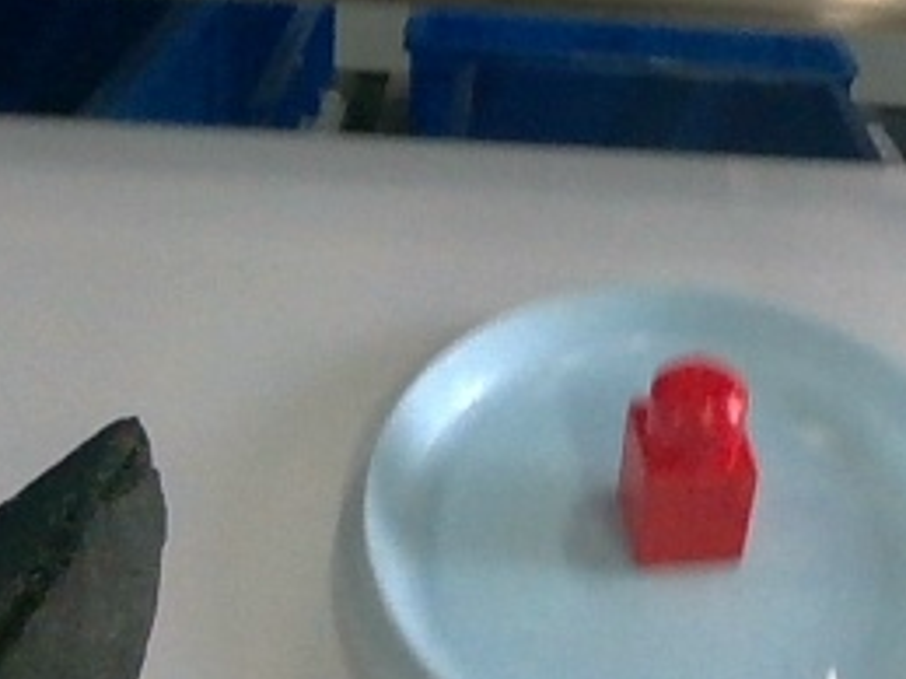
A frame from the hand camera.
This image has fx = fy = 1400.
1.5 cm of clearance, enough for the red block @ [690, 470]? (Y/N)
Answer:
N
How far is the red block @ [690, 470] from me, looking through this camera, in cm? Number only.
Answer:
37.8
